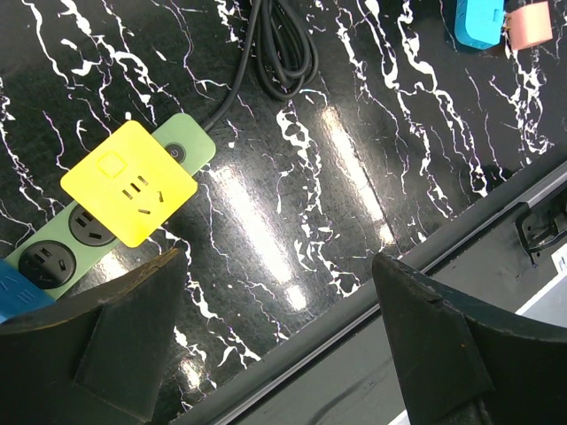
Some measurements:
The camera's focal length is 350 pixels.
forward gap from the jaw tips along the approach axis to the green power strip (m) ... 0.15
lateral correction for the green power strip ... left
